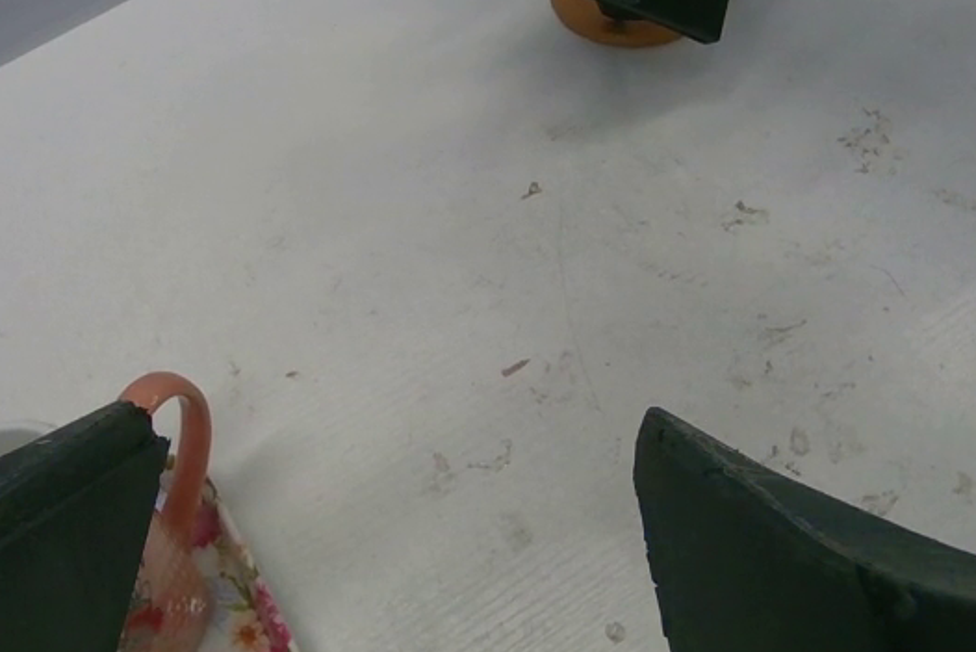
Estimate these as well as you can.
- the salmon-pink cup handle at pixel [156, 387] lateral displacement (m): left by 0.083
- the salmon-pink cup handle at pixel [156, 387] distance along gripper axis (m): 0.073
